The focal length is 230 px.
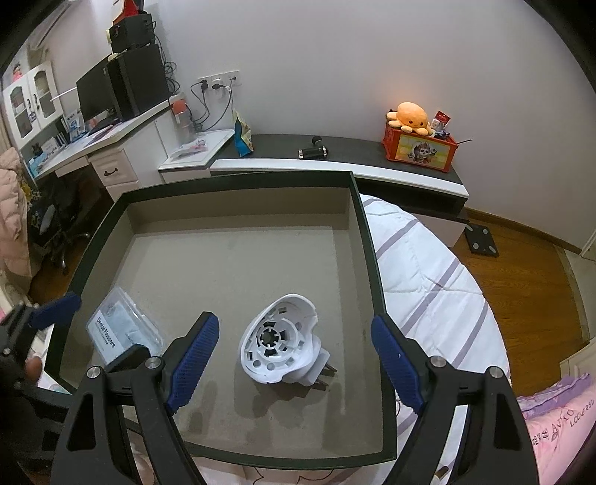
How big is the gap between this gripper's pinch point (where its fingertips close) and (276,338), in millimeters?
18

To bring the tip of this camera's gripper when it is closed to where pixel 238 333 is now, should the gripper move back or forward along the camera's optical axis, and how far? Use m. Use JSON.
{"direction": "forward", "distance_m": 0.045}

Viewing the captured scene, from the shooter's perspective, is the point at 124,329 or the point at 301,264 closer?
the point at 124,329

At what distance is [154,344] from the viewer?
0.143 meters

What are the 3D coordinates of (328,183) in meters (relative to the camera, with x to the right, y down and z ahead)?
(0.035, -0.072, 0.220)

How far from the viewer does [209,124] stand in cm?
110.7

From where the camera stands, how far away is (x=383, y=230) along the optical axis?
0.762 feet

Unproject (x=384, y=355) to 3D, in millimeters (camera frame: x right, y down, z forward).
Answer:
(42, 46, 93)

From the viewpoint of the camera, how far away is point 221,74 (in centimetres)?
86.3

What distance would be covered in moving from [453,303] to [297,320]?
0.153 metres

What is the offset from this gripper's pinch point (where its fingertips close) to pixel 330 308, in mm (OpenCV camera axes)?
(29, 6, 55)

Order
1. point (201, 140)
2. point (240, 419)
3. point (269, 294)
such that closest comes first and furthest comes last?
point (240, 419)
point (269, 294)
point (201, 140)

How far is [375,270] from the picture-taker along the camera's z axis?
0.465 ft

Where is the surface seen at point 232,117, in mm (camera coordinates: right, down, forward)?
(-333, -754, 1063)

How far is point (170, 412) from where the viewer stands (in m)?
0.054

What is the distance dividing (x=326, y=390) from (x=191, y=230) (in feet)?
0.713

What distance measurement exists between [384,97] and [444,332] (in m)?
1.114

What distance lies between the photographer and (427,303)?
178 mm

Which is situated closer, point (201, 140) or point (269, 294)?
point (269, 294)

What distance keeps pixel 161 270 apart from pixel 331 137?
1.097m

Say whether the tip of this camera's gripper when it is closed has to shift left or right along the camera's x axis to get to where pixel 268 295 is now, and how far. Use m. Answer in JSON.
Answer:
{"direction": "left", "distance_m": 0.022}

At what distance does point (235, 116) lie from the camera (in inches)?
34.66

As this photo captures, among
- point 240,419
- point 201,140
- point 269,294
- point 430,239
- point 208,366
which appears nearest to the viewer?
point 240,419

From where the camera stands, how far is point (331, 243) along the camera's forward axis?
0.740 ft

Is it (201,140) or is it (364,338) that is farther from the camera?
(201,140)

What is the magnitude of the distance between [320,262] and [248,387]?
12.5cm

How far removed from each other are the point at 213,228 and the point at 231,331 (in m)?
0.124
